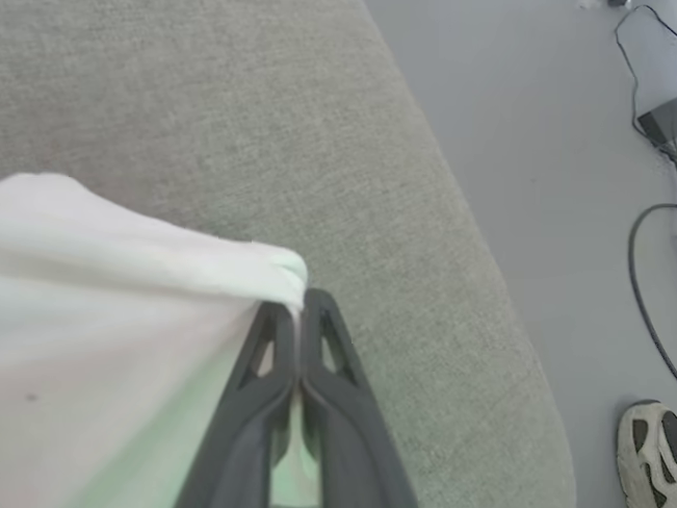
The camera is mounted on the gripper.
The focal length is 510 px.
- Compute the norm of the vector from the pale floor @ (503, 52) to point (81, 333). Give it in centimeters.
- ~83.6 cm
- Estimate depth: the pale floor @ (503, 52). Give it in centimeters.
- ~81.4 cm
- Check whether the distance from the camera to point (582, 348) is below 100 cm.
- yes
